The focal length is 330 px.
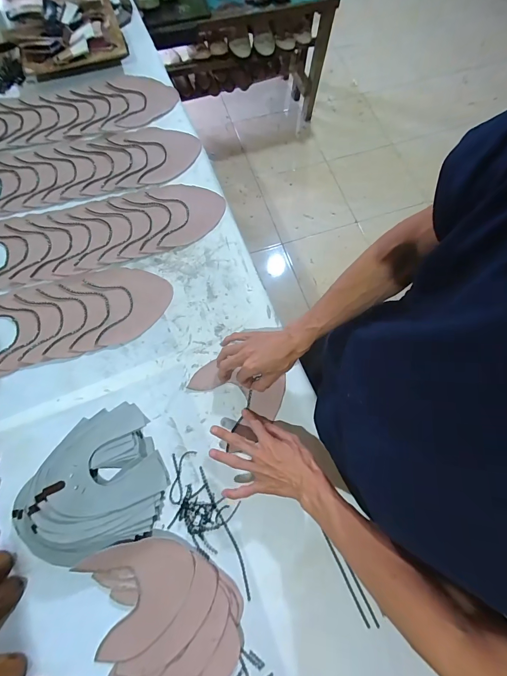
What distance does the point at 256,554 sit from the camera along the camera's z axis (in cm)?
58.6

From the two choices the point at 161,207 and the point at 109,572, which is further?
the point at 161,207

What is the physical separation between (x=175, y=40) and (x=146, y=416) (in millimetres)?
1337

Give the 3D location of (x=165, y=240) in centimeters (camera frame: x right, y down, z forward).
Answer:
(-19.5, -22.2, 70.0)

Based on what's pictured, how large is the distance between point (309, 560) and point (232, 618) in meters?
0.145

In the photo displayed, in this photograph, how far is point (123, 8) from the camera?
0.861m

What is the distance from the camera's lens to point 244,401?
2.099 ft

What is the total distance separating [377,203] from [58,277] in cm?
153.4

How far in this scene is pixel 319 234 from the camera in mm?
1591

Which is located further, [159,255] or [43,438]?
[159,255]

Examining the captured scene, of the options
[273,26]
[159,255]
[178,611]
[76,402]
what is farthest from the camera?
[273,26]

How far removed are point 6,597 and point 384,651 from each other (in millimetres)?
579

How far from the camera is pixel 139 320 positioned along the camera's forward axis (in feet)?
2.200

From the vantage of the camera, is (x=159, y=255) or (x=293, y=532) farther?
(x=159, y=255)

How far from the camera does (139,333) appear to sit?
0.664 m

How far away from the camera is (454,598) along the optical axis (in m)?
0.319

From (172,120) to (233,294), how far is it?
0.499 m

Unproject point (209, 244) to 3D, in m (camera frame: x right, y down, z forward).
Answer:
(-0.098, -0.215, 0.703)

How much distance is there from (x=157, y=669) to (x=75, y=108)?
1143mm

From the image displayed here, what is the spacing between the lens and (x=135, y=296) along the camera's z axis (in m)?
0.679

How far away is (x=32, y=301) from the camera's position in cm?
66.4

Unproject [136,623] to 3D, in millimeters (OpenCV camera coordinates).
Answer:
(-181, 433, 564)

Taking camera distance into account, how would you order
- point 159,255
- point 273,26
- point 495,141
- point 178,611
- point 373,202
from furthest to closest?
point 373,202 → point 273,26 → point 159,255 → point 178,611 → point 495,141
